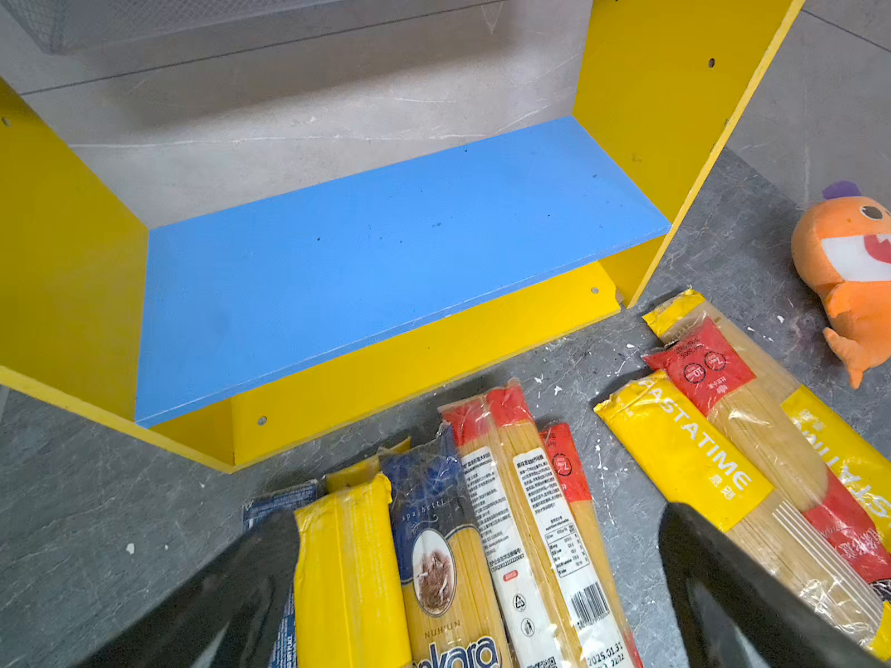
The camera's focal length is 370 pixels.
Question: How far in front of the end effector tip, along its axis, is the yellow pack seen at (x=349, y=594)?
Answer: 4.3 in along the approach axis.

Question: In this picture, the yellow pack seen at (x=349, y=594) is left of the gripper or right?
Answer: Left!

